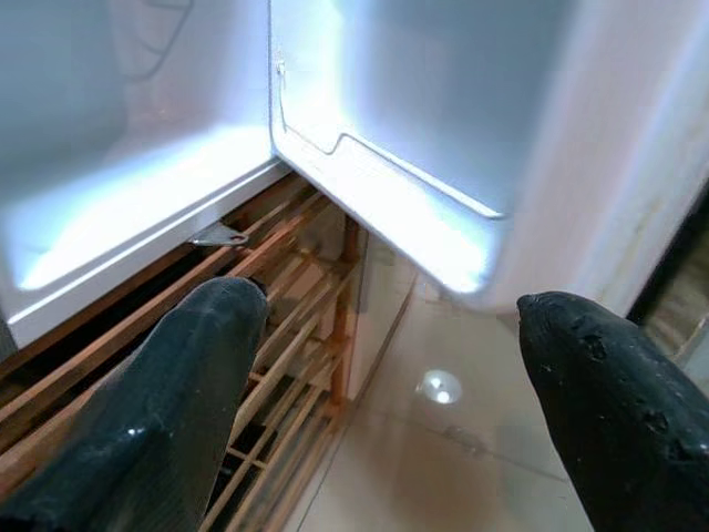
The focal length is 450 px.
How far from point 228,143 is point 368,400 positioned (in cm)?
73.5

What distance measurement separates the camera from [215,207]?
0.43 m

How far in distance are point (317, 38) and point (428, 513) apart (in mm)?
823

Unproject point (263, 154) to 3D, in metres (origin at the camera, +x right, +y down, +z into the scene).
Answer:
(-0.098, -0.113, 0.482)

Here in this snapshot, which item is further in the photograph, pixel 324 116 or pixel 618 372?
pixel 324 116

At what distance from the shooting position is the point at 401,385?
1056 millimetres

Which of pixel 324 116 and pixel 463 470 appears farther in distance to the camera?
pixel 463 470

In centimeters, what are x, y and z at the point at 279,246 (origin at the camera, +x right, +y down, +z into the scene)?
(-7.8, -1.3, 46.7)

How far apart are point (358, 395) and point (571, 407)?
92.7cm

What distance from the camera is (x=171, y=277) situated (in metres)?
0.40

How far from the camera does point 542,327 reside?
0.09 m

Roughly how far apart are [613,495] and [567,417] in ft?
0.05

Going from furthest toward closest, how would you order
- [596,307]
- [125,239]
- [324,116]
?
1. [324,116]
2. [125,239]
3. [596,307]

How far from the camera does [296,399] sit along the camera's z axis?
2.459 ft

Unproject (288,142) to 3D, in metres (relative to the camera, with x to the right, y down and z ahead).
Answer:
(-0.069, -0.124, 0.474)

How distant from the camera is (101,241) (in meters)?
0.35

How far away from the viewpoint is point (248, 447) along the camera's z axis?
623 millimetres

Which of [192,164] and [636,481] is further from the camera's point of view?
[192,164]

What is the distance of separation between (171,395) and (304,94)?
0.42m

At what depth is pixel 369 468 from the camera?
2.924 feet

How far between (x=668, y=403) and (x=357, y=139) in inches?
14.14

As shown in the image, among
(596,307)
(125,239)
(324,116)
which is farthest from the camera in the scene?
(324,116)

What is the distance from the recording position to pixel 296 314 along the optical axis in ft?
2.04
